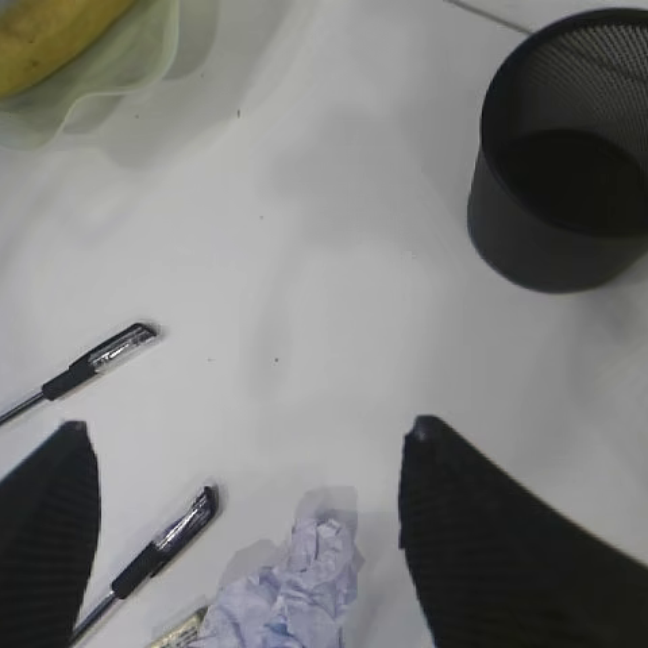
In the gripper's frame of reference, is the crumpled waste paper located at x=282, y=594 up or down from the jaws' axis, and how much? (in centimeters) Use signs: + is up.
-14.7
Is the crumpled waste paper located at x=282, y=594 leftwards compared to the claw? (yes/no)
no
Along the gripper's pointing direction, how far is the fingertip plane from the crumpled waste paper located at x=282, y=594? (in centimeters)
9.6
